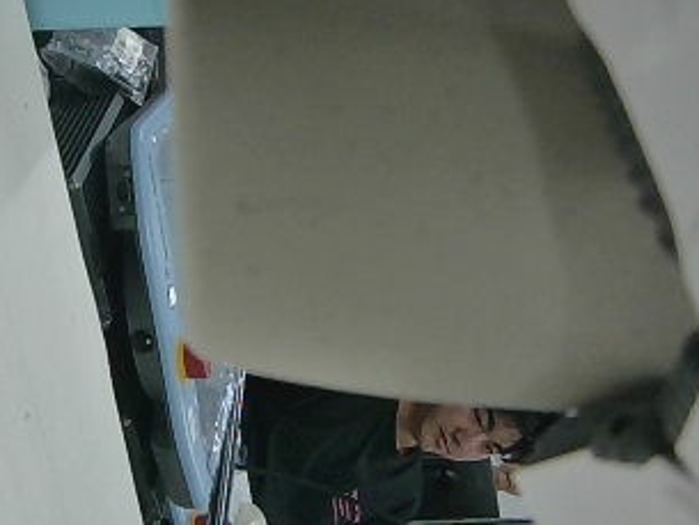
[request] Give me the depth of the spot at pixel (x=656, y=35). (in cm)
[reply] Roughly 8.4 centimetres.
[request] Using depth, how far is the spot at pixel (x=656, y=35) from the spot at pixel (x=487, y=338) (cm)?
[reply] My estimate is 4.1 centimetres.
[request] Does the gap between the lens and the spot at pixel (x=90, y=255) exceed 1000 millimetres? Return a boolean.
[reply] False
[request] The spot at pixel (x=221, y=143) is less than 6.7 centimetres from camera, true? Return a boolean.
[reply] False
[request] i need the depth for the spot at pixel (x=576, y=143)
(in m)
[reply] Its depth is about 0.107 metres.
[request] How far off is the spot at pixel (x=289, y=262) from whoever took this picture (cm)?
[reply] Close to 11.7 centimetres.
